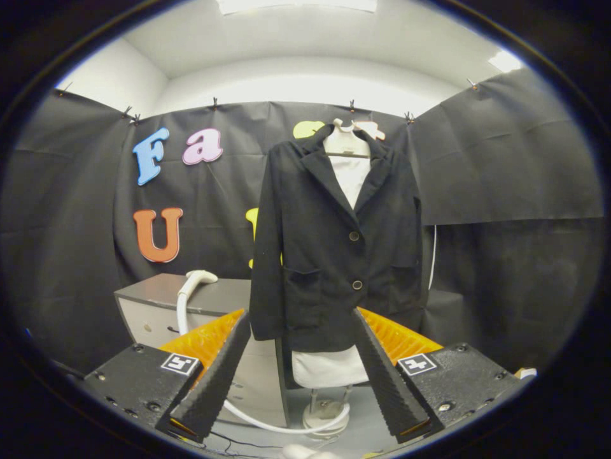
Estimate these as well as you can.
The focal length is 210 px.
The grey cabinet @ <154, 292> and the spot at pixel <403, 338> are 64 cm apart.
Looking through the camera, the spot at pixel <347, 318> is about 41 cm away.
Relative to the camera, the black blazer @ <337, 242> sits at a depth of 43 cm.
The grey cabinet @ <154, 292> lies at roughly 46 cm from the camera.
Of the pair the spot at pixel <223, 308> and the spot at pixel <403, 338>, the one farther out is the spot at pixel <223, 308>.
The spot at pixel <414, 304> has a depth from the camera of 43 cm.
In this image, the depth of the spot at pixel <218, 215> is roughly 87 cm.
